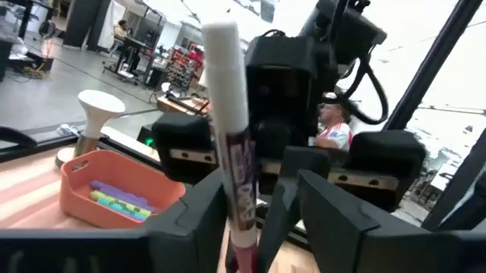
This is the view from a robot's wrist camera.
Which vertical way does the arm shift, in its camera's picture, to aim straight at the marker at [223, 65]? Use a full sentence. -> In the camera picture, the jaws need to travel toward the marker at [223, 65] by going up.
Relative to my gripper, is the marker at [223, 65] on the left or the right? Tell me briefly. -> The marker at [223, 65] is positioned to the gripper's left.
